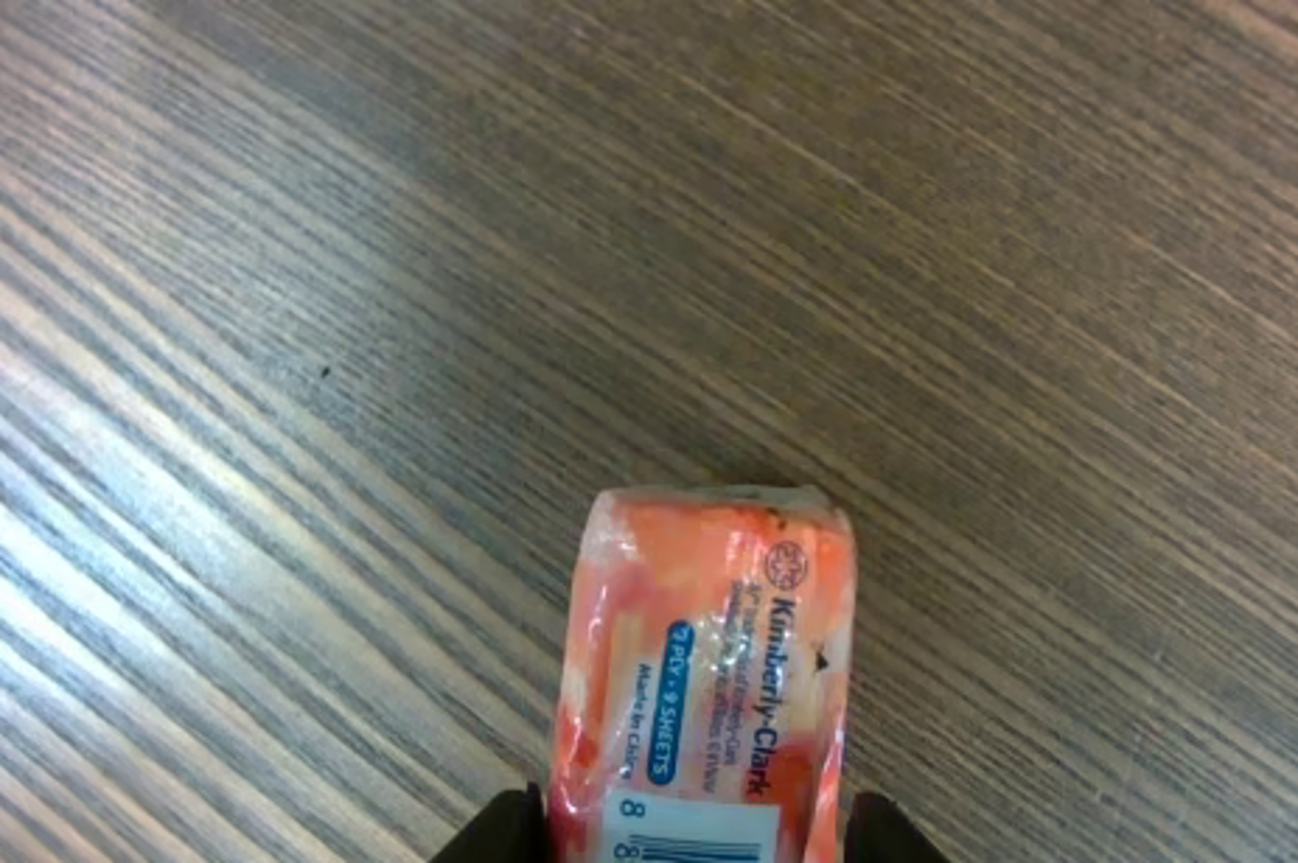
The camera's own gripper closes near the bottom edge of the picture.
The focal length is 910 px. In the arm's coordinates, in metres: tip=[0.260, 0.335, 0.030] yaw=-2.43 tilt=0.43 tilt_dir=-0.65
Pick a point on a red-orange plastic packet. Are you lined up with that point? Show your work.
Red-orange plastic packet: at (696, 746)
Spot straight below the gripper: (689, 836)
Gap right in the image ≈ 0.002 m
Gap up in the image ≈ 0.013 m
Image right, in the arm's axes = (cos(yaw), sin(yaw)) = (cos(-2.43), sin(-2.43)) = (-0.757, -0.653)
Image up, in the arm's axes = (-sin(yaw), cos(yaw)) = (0.653, -0.757)
Move = gap right × image right + gap up × image up = 0.002 × (-0.757, -0.653) + 0.013 × (0.653, -0.757) = (0.007, -0.011) m
New position = tip + move = (0.260, 0.335) + (0.007, -0.011) = (0.267, 0.324) m
Distance to move = √(0.007² + (-0.011)²) = 0.013 m
Lined up (within 0.02 m)? 0.013 < 0.02, so yes
